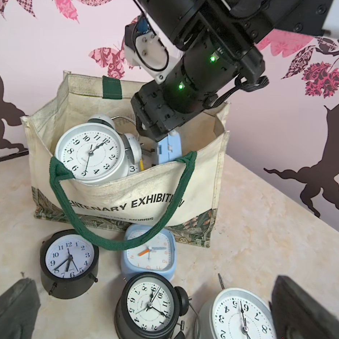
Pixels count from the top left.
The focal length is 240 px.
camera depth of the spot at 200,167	36.5 cm
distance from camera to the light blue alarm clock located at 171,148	32.9 cm
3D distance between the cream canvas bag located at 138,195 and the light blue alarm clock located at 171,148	7.4 cm
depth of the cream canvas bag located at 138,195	32.7 cm
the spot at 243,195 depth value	65.7 cm
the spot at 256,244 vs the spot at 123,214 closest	the spot at 123,214
